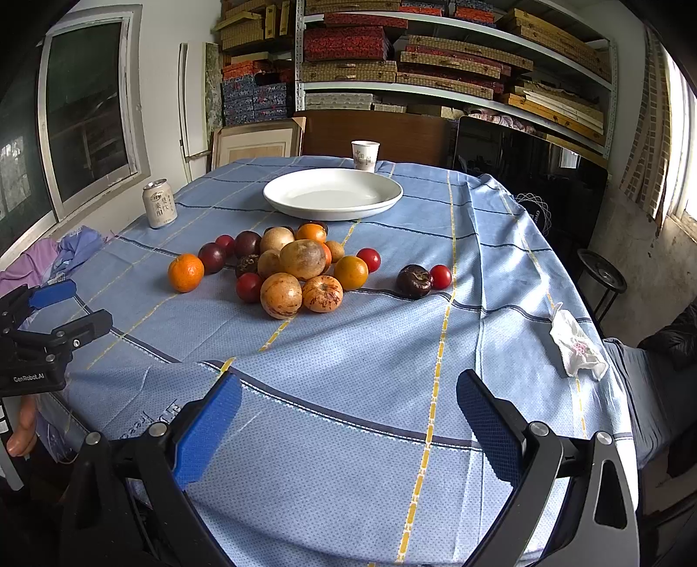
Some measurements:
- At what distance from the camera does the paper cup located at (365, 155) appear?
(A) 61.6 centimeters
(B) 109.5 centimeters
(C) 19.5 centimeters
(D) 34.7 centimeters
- (A) 61.6 centimeters
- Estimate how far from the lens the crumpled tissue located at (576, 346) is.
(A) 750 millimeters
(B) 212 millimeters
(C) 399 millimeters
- (B) 212 millimeters
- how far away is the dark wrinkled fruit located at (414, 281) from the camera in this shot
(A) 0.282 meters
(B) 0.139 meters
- (A) 0.282 meters
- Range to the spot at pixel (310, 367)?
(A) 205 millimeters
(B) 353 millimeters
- (A) 205 millimeters
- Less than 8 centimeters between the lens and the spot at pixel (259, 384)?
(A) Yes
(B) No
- (B) No
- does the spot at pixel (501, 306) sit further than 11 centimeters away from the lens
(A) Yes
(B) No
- (A) Yes
